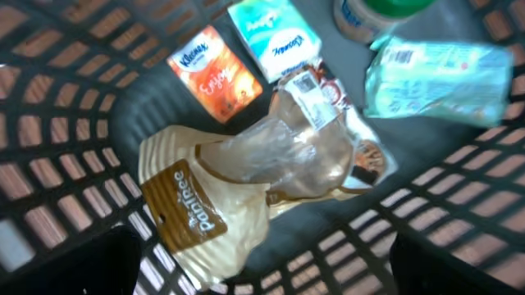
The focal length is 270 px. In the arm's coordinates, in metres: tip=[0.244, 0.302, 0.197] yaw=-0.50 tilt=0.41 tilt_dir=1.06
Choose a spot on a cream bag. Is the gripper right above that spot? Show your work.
Cream bag: pixel (214, 217)
Spot straight below the gripper: (262, 181)
Gap right in the image ≈ -0.037 m
Gap up in the image ≈ -0.027 m
Image right, in the arm's axes = (cos(yaw), sin(yaw)) = (cos(-0.50), sin(-0.50)) = (0.878, -0.479)
Image up, in the arm's axes = (-sin(yaw), cos(yaw)) = (0.479, 0.878)
Move = gap right × image right + gap up × image up = -0.037 × (0.878, -0.479) + (-0.027) × (0.479, 0.878) = (-0.045, -0.006) m
Goal = tip + move = (0.244, 0.302) + (-0.045, -0.006) = (0.199, 0.296) m
Distance to move = √((-0.045)² + (-0.006)²) = 0.045 m
Lined up (within 0.02 m)? 0.045 ≥ 0.02, so no
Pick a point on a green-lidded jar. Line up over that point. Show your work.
Green-lidded jar: pixel (381, 12)
Spot straight below the gripper: (262, 181)
Gap right in the image ≈ 0.089 m
Gap up in the image ≈ 0.129 m
Image right, in the arm's axes = (cos(yaw), sin(yaw)) = (cos(-0.50), sin(-0.50)) = (0.878, -0.479)
Image up, in the arm's axes = (-sin(yaw), cos(yaw)) = (0.479, 0.878)
Move = gap right × image right + gap up × image up = 0.089 × (0.878, -0.479) + 0.129 × (0.479, 0.878) = (0.140, 0.071) m
Goal = tip + move = (0.244, 0.302) + (0.140, 0.071) = (0.384, 0.373) m
Distance to move = √(0.140² + 0.071²) = 0.157 m
Lined up already (within 0.02 m)? 0.157 ≥ 0.02, so no
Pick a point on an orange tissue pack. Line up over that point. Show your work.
Orange tissue pack: pixel (215, 73)
Spot straight below the gripper: (262, 181)
Gap right in the image ≈ -0.042 m
Gap up in the image ≈ 0.093 m
Image right, in the arm's axes = (cos(yaw), sin(yaw)) = (cos(-0.50), sin(-0.50)) = (0.878, -0.479)
Image up, in the arm's axes = (-sin(yaw), cos(yaw)) = (0.479, 0.878)
Move = gap right × image right + gap up × image up = -0.042 × (0.878, -0.479) + 0.093 × (0.479, 0.878) = (0.008, 0.102) m
Goal = tip + move = (0.244, 0.302) + (0.008, 0.102) = (0.252, 0.404) m
Distance to move = √(0.008² + 0.102²) = 0.102 m
Lined up already (within 0.02 m)? 0.102 ≥ 0.02, so no
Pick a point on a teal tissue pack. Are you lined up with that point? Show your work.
Teal tissue pack: pixel (275, 37)
Spot straight below the gripper: (262, 181)
Gap right in the image ≈ 0.011 m
Gap up in the image ≈ 0.123 m
Image right, in the arm's axes = (cos(yaw), sin(yaw)) = (cos(-0.50), sin(-0.50)) = (0.878, -0.479)
Image up, in the arm's axes = (-sin(yaw), cos(yaw)) = (0.479, 0.878)
Move = gap right × image right + gap up × image up = 0.011 × (0.878, -0.479) + 0.123 × (0.479, 0.878) = (0.069, 0.103) m
Goal = tip + move = (0.244, 0.302) + (0.069, 0.103) = (0.313, 0.405) m
Distance to move = √(0.069² + 0.103²) = 0.124 m
Lined up (within 0.02 m)? 0.124 ≥ 0.02, so no
